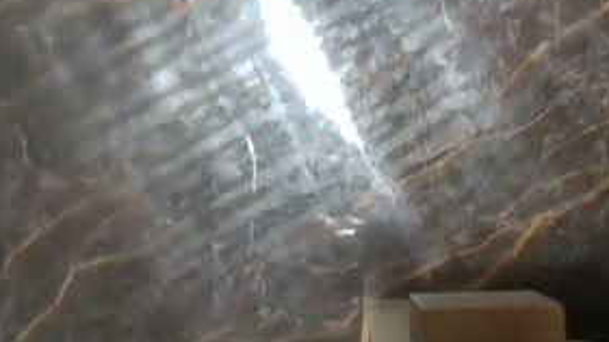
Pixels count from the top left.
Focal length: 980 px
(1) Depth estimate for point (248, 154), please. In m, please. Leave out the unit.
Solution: 0.365
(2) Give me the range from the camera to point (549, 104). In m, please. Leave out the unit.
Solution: 0.361
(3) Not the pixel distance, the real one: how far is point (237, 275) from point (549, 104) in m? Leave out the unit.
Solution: 0.132
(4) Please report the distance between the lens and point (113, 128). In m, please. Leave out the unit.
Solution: 0.367
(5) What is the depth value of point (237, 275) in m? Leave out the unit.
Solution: 0.366
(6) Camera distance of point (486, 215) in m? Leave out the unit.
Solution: 0.362
